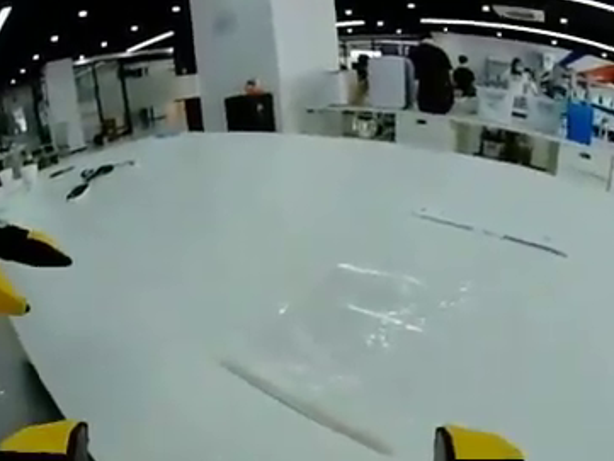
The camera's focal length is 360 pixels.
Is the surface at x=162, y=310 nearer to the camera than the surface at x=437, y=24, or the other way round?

the surface at x=162, y=310

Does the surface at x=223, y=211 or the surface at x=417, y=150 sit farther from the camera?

the surface at x=417, y=150

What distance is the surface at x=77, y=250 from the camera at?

51.2cm

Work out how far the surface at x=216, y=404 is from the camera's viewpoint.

25.2cm

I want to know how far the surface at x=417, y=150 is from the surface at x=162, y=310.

96.1cm

